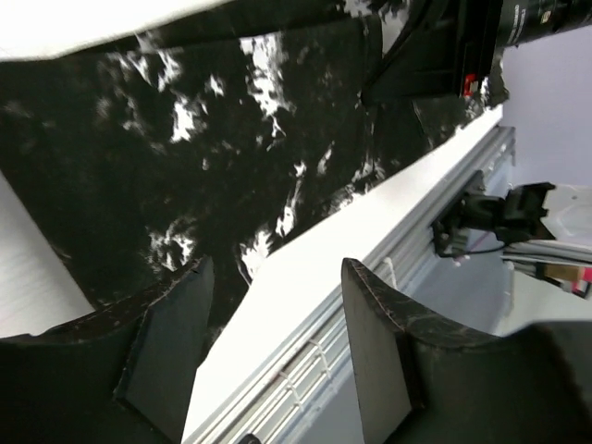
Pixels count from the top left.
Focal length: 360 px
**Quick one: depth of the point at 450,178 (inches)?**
roughly 24.0 in

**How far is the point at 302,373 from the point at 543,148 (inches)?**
roughly 28.7 in

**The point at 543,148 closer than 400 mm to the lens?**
no

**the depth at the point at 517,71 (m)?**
roughly 0.716 m

